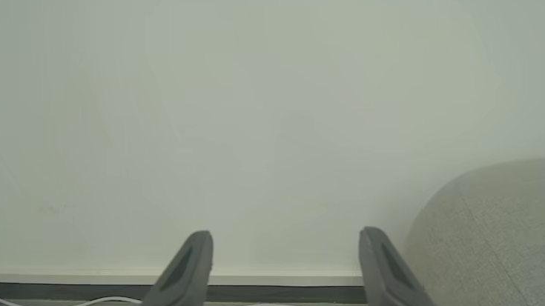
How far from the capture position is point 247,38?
17.98 inches

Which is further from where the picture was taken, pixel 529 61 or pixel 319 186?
pixel 319 186

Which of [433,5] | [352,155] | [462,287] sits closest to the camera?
[462,287]

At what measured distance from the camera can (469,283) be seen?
0.25 meters

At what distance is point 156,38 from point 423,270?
397mm

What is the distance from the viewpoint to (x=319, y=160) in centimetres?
51.6

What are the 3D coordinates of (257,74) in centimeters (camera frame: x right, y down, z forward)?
(-2.0, -9.6, 47.3)

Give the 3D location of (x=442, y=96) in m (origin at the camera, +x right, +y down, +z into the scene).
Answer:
(0.207, -0.068, 0.461)

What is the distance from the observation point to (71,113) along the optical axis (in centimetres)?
52.2

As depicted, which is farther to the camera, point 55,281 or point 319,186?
point 55,281

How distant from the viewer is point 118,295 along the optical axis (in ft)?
2.17

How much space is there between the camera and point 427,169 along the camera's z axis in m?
0.51

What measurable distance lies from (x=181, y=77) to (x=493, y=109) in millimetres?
393

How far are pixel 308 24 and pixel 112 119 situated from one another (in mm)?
291

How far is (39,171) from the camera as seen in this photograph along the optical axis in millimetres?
570

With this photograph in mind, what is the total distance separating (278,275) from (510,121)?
1.347 feet

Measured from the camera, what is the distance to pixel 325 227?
56.6cm

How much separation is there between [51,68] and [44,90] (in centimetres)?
3.4

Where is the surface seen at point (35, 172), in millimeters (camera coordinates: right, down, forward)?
(-371, 30, 573)

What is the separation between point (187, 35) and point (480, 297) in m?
0.41

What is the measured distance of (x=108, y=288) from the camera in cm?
66.3

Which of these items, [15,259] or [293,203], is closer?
[293,203]

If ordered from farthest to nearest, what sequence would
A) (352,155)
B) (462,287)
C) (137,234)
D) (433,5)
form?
1. (137,234)
2. (352,155)
3. (433,5)
4. (462,287)
